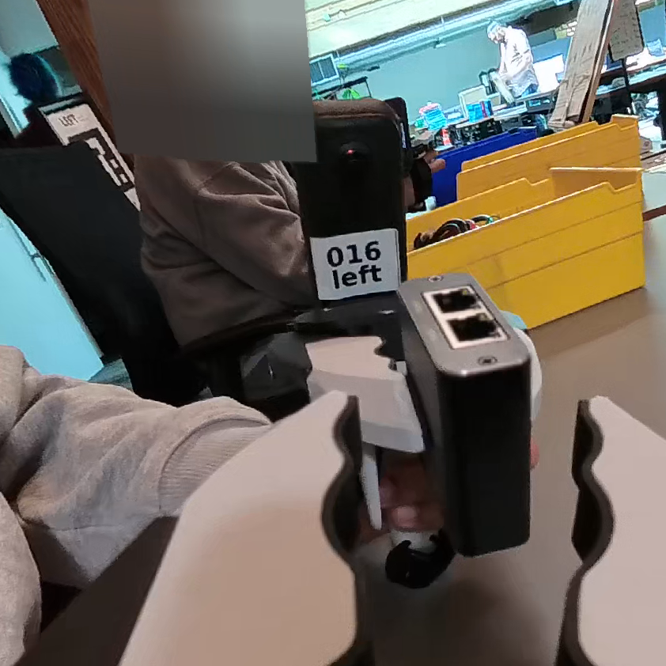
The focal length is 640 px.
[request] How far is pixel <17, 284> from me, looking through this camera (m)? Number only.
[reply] 4.915
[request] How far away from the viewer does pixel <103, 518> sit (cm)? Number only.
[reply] 35.4
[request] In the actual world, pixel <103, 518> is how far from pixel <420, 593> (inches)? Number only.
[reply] 6.8
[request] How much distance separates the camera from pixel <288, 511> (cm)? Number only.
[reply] 9.5
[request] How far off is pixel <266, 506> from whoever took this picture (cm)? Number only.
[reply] 9.6
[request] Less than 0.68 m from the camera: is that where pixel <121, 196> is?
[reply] No
